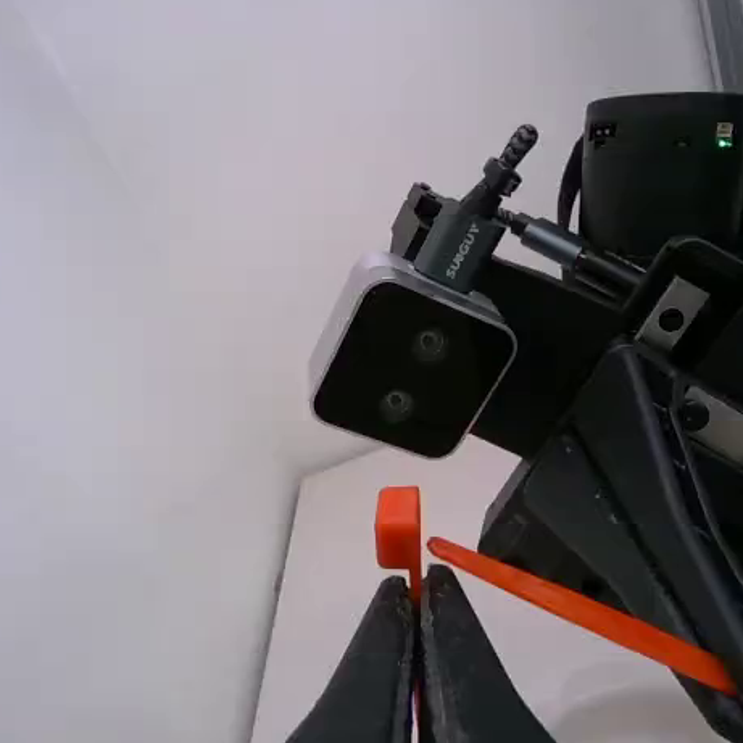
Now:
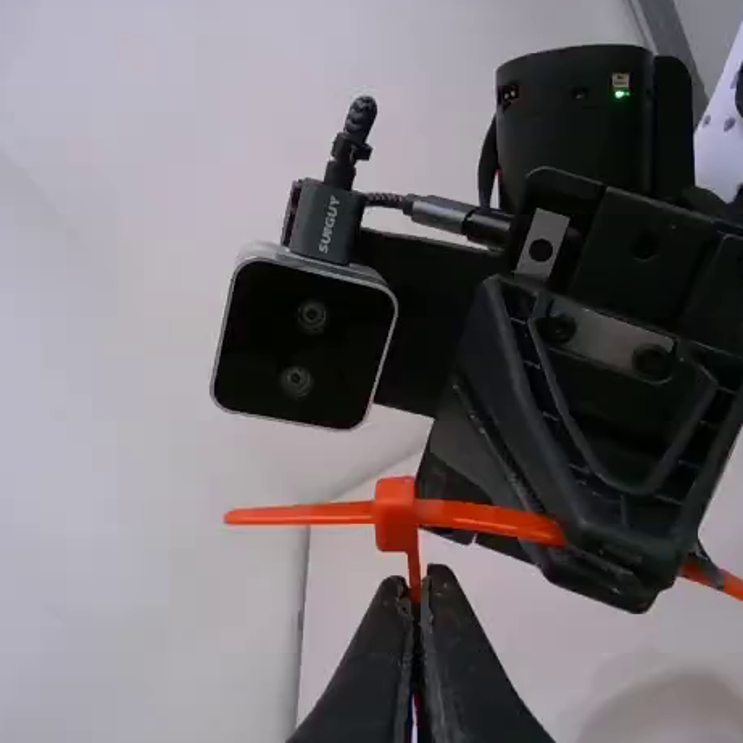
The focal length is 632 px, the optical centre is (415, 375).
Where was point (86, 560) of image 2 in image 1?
[84, 491]
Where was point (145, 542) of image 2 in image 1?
[142, 483]
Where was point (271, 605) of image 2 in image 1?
[253, 562]
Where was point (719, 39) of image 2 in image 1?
out of view
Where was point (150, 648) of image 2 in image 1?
[135, 587]
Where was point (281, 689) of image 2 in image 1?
[253, 645]
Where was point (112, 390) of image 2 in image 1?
[127, 329]
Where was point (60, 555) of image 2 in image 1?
[61, 483]
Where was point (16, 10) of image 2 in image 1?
out of view
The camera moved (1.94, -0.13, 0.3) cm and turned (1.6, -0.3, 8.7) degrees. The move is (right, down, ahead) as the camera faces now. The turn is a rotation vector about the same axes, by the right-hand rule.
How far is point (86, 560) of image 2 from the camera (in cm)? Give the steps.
Match in image 1: (84, 491)
Lens distortion: small
With the camera's turn undone = (84, 491) rotated by (-1.6, 0.3, -8.7) degrees = (109, 558)
Disparity in x = 109 - 86 = 23 px
Pixels from centre = 109 - 415 = -306 px
Depth = (focal length * move right - pixels from centre * move ahead) / disparity = (632 * 1.94 - (-306) * 0.3) / 23 = (1226.08 - (-91.8)) / 23 = 1317.88 / 23 = 57.3 cm
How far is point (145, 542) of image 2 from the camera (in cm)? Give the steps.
Match in image 1: (142, 483)
Lens distortion: small
With the camera's turn undone = (142, 483) rotated by (-1.6, 0.3, -8.7) degrees = (165, 541)
Disparity in x = 165 - 145 = 20 px
Pixels from centre = 165 - 415 = -250 px
Depth = (focal length * move right - pixels from centre * move ahead) / disparity = (632 * 1.94 - (-250) * 0.3) / 20 = (1226.08 - (-75)) / 20 = 1301.08 / 20 = 65.1 cm
